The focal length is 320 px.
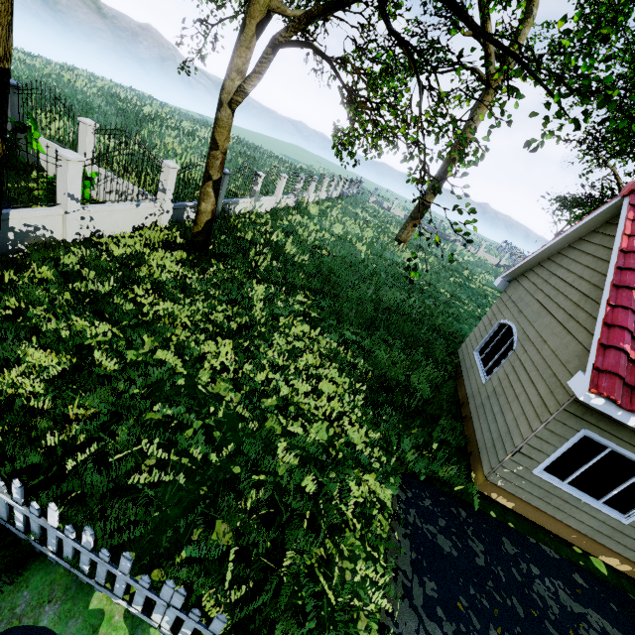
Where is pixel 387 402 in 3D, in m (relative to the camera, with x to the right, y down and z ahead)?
(1.76, 2.14, 8.01)

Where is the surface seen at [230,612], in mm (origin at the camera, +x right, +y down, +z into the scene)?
(-1039, 3534, 3801)

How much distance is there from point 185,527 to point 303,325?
584 centimetres

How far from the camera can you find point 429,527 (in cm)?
571

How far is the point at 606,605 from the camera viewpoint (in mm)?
5816

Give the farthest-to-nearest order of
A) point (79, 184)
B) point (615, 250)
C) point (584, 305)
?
point (79, 184) > point (584, 305) > point (615, 250)

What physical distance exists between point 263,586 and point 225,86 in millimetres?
10241

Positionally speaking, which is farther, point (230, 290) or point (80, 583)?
point (230, 290)

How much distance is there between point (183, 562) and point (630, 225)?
939 centimetres

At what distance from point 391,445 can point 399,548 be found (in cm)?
199

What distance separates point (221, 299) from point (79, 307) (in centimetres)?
333

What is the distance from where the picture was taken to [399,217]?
141 feet

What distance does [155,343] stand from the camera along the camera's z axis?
6945 millimetres

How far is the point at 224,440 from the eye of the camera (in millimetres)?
5680

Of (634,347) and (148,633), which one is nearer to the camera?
(148,633)

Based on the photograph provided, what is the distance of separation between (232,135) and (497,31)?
4115cm

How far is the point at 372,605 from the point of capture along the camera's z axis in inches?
165

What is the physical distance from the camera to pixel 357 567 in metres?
4.57

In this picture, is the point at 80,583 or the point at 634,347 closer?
the point at 80,583

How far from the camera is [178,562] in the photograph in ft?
13.2

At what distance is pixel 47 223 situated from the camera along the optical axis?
771cm

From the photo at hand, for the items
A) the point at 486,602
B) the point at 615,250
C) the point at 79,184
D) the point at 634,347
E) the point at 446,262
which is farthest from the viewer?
the point at 446,262

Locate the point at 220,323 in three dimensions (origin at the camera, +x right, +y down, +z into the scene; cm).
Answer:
(-244, 16, 802)
